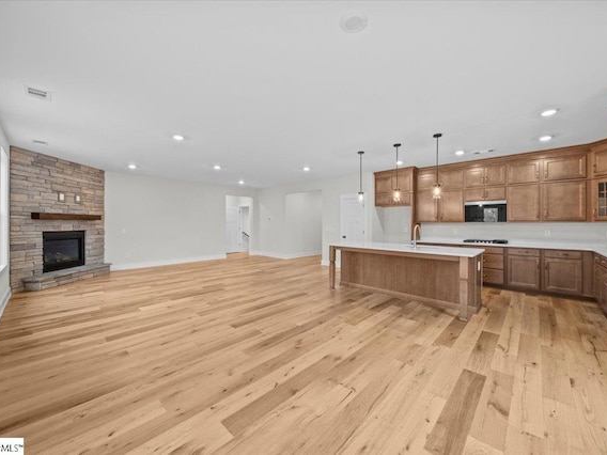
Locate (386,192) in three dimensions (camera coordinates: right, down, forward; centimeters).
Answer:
(208, -86, 663)

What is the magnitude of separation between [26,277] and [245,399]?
5.76 metres

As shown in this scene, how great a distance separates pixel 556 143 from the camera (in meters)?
4.33

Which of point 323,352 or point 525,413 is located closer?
point 525,413

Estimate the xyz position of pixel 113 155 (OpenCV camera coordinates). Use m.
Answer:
(-3.74, -1.43, 5.50)

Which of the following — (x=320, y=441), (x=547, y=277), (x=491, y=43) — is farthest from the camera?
(x=547, y=277)

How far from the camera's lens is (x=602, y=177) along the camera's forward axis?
166 inches

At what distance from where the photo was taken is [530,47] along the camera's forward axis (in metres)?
1.96

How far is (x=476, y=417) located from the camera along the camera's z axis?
172 centimetres

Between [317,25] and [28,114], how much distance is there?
3.91m

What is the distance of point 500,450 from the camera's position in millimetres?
1469

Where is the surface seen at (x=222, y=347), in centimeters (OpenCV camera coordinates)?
(-81, 122, 277)

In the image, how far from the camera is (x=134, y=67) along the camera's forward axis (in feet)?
7.77

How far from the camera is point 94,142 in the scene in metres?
4.64

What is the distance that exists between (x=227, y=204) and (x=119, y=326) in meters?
8.23

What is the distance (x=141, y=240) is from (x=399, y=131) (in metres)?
7.31

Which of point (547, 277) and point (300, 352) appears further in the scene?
point (547, 277)

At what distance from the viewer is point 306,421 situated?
68.0 inches

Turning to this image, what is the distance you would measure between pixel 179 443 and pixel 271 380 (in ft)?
2.50

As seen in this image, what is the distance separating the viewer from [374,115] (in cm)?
329

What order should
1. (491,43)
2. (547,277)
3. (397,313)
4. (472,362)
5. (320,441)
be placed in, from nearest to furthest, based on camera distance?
(320,441), (491,43), (472,362), (397,313), (547,277)

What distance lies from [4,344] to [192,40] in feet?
11.6

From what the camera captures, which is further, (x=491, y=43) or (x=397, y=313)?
(x=397, y=313)
